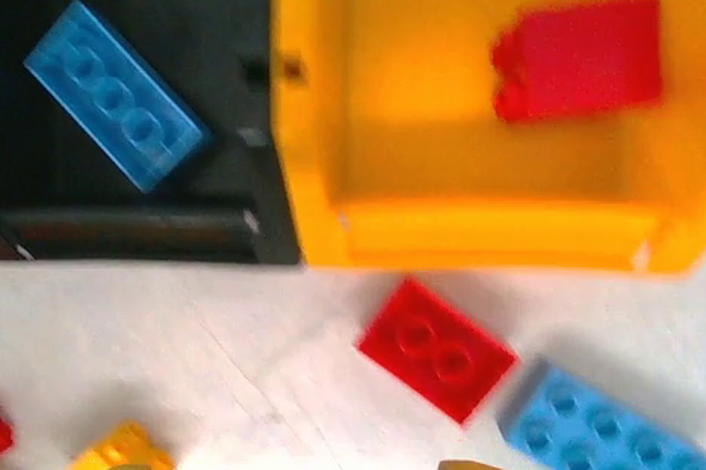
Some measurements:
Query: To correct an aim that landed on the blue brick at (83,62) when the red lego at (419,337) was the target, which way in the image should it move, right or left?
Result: right
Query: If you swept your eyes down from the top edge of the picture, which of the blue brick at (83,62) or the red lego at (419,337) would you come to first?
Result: the blue brick
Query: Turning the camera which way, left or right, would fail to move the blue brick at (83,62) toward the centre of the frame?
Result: right
